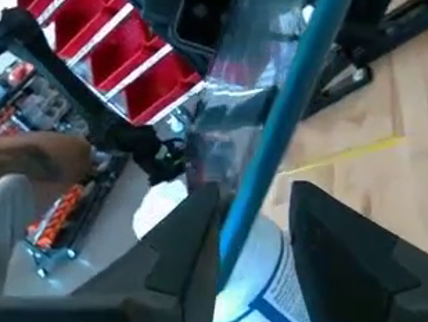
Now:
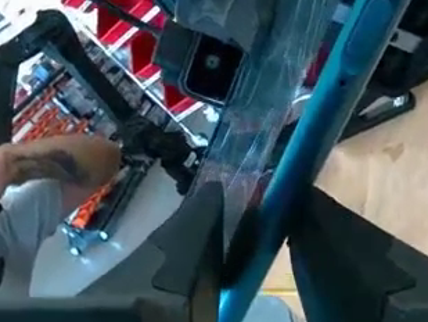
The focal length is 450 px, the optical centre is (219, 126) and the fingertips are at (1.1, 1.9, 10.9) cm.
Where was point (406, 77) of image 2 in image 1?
[374, 14]
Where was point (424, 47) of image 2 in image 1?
out of view
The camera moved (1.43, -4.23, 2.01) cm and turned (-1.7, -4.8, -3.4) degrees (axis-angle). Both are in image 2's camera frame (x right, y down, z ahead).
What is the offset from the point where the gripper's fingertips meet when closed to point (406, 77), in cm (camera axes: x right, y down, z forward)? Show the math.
Match in image 1: (374, 14)
Lens distortion: small
Without the rotation = (374, 14) rotated by (1.7, 4.8, 3.4) degrees = (426, 7)
Parallax in y = 7 - 77 = -70 px
Pixels from centre = 7 - 126 = -119 px
Depth = (focal length * move down - pixels from centre * move ahead) / parallax = (450 * (-4.23) - (-119) * 2.01) / (-70) = (-1903.5 - (-239.19)) / (-70) = -1664.31 / (-70) = 23.8 cm
Right of the camera = (x - centre x) * depth / focal length = (406 - 219) * 23.8 / 450 = 9.9 cm
Down from the camera = (y - centre y) * depth / focal length = (77 - 126) * 23.8 / 450 = -2.6 cm
From the fingertips = (right, down, depth) - fingertips = (9.9, -2.6, 23.8) - (1.1, 1.9, 10.9) = (8.8, -4.5, 12.9) cm
Would closing now pinch that exact spot? no
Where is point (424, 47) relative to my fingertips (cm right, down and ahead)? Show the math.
Match in image 1: out of view, so can't triangulate
Depth ≈ 22.6 cm
Right of the camera = (x - centre x) * depth / focal length = (424 - 219) * 22.6 / 450 = 10.3 cm
Down from the camera = (y - centre y) * depth / focal length = (47 - 126) * 22.6 / 450 = -4.0 cm
From the fingertips = (right, down, depth) - fingertips = (10.3, -4.0, 22.6) - (1.1, 1.9, 10.9) = (9.2, -5.9, 11.7) cm
Would closing now pinch that exact spot? no
